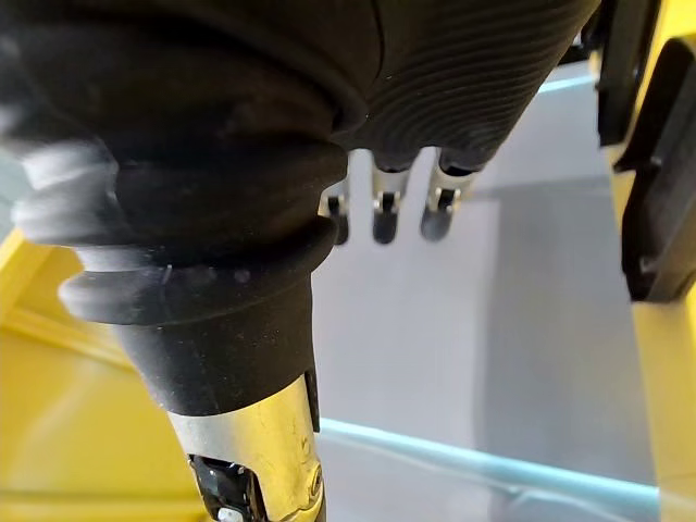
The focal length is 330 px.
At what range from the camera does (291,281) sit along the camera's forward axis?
0.068 metres

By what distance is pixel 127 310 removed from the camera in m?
0.058

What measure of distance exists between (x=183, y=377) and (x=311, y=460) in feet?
0.154

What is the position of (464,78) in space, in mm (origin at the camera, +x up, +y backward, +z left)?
(47, -79, -30)

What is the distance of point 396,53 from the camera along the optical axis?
0.071 metres

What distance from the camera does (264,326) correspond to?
7.1 centimetres

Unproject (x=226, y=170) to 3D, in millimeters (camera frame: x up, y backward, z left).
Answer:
(17, -54, 18)

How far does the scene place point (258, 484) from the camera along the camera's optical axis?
9.0 cm

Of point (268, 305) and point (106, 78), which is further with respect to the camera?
point (268, 305)

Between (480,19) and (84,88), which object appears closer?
(84,88)

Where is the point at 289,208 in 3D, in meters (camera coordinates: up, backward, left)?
(0.013, -0.065, 0.010)

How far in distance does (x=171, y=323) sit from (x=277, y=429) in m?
0.041

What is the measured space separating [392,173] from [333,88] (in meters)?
0.090

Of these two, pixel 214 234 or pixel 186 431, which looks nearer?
pixel 214 234

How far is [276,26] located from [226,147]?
0.019 meters

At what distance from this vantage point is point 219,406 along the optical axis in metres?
0.077

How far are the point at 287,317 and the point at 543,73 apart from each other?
85 mm

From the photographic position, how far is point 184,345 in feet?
0.224

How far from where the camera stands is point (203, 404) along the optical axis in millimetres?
77

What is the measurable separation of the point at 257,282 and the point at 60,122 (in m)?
0.037

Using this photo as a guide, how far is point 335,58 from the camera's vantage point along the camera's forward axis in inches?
2.36
